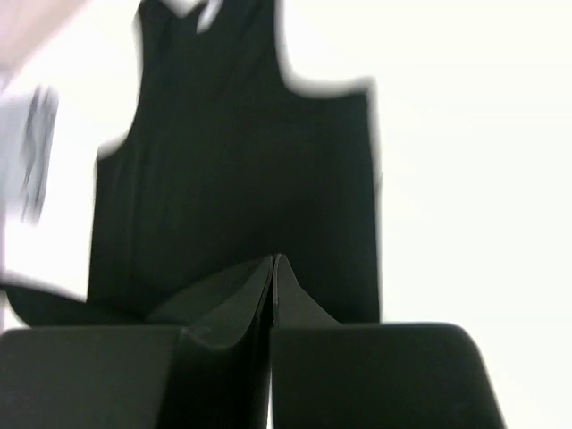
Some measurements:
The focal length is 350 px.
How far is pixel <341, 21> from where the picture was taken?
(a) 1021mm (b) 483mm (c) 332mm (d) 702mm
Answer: (c)
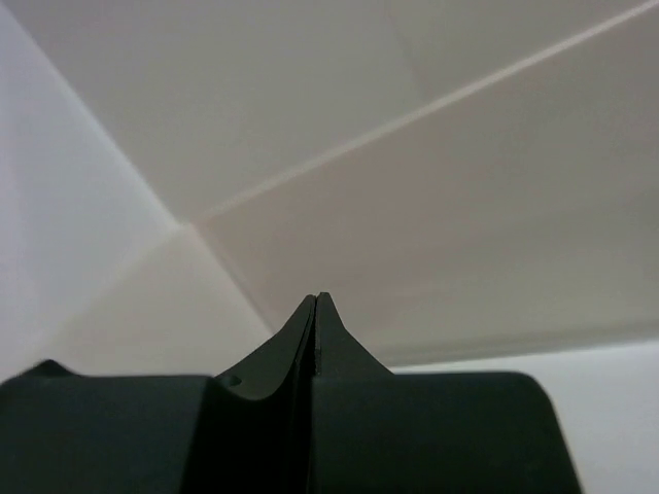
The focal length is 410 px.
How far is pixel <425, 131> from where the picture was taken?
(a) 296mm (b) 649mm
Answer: (b)
